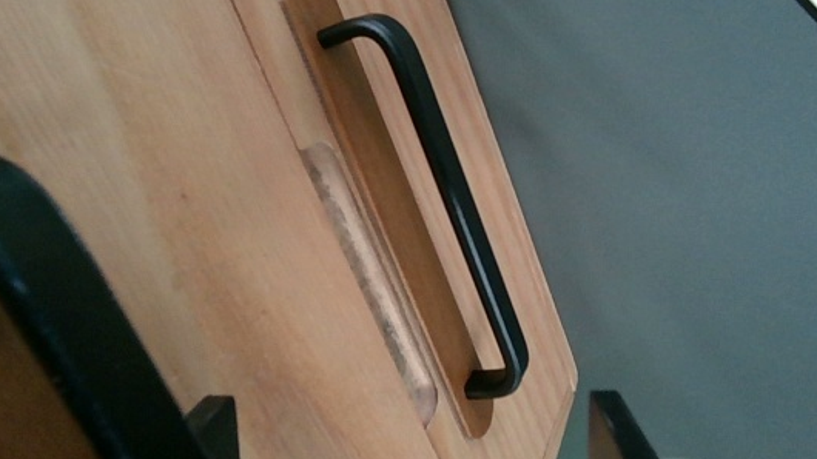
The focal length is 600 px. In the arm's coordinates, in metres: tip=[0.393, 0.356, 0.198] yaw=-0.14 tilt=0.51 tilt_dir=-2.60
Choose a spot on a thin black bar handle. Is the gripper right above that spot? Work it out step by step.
Thin black bar handle: pixel (487, 382)
Spot straight below the gripper: (580, 139)
Offset right in the picture ≈ -0.008 m
Offset up in the picture ≈ -0.072 m
Picture right, in the arm's axes = (cos(yaw), sin(yaw)) = (cos(-0.14), sin(-0.14)) = (0.990, -0.140)
Picture up, in the arm's axes = (-sin(yaw), cos(yaw)) = (0.140, 0.990)
Move = offset right · picture right + offset up · picture up = -0.008 · (0.990, -0.140) + (-0.072) · (0.140, 0.990) = (-0.018, -0.070) m
Target = tip + move = (0.393, 0.356) + (-0.018, -0.070) = (0.375, 0.286) m
Length of the move = √((-0.018)² + (-0.070)²) = 0.072 m
Lined up (within 0.02 m)? 0.072 ≥ 0.02, so no
